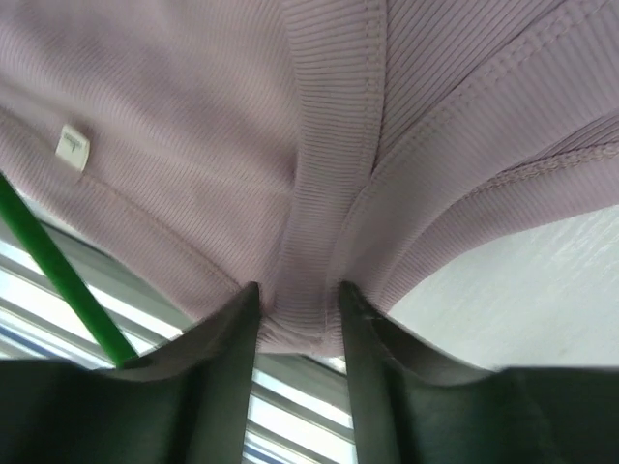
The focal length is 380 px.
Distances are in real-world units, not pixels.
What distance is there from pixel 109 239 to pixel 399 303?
12.2 centimetres

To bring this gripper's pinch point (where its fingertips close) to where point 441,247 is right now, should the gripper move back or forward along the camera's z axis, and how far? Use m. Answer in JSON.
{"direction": "back", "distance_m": 0.023}

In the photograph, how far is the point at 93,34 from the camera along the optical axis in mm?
121

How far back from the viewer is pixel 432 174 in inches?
4.12

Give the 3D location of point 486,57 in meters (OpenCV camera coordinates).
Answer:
(0.042, -0.042, 0.090)

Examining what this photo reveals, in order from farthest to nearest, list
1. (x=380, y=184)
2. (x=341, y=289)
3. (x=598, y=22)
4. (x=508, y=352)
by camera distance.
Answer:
(x=508, y=352), (x=341, y=289), (x=380, y=184), (x=598, y=22)

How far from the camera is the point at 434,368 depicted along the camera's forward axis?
69mm

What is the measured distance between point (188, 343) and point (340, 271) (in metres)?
0.06

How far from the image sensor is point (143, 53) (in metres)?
0.12

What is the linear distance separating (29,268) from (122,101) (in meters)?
0.12

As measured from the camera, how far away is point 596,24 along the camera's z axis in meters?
0.08

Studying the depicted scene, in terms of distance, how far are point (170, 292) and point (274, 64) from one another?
0.10 meters

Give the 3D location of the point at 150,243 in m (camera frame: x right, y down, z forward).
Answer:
(-0.064, 0.003, 0.152)

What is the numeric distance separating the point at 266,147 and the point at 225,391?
75 millimetres

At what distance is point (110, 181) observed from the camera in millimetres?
146

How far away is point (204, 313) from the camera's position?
0.16 metres

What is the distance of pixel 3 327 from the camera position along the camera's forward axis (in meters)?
0.21

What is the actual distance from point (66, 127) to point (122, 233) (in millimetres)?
44

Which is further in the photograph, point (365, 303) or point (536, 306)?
point (536, 306)

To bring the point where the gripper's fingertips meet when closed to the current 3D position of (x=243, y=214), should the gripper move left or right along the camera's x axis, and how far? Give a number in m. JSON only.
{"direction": "left", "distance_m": 0.021}

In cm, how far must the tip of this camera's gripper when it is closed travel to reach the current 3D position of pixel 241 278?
2.4

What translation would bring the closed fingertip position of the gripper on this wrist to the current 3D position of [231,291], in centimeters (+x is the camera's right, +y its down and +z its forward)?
(-2.8, 0.3, 0.6)

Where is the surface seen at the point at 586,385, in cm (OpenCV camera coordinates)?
(2.5, 1.3, 3.3)

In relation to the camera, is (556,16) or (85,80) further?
(85,80)

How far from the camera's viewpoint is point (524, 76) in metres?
0.09

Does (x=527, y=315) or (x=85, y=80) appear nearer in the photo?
(x=85, y=80)

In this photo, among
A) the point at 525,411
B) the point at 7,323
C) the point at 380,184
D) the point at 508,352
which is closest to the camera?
the point at 525,411
